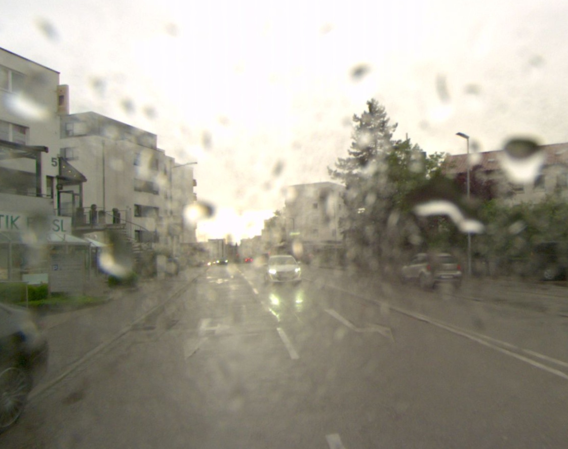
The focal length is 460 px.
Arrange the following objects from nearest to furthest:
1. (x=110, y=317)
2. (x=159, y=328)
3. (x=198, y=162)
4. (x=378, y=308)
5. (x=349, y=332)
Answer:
(x=349, y=332) → (x=159, y=328) → (x=378, y=308) → (x=110, y=317) → (x=198, y=162)

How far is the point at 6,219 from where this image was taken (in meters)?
20.7

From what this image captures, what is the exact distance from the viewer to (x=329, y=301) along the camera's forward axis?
15068 millimetres

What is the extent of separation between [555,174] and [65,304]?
39545mm

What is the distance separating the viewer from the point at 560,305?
12414 mm

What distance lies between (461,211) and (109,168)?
37461 millimetres

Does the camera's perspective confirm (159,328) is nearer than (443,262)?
Yes

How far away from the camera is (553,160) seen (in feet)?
129

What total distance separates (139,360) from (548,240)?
22.2 meters

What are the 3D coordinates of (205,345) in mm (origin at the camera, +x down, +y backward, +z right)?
(2302, -8883, -1376)

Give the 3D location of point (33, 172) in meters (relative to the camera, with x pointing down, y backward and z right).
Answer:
(-2.82, -29.29, -13.87)

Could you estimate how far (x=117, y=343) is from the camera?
9.83 m

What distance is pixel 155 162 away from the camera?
5684 centimetres

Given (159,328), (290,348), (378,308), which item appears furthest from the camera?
(378,308)

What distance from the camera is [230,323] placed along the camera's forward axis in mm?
11691

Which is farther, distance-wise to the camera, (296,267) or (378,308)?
(296,267)

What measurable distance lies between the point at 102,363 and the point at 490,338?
6.73 m

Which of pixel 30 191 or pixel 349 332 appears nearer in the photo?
pixel 349 332

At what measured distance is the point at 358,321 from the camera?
35.0 ft

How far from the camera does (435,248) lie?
1158 inches

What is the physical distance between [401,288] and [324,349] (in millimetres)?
12805

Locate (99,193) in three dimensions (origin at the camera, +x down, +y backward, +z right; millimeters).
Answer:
(-2994, -50666, -17975)

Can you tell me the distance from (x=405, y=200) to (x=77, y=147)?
3629 cm
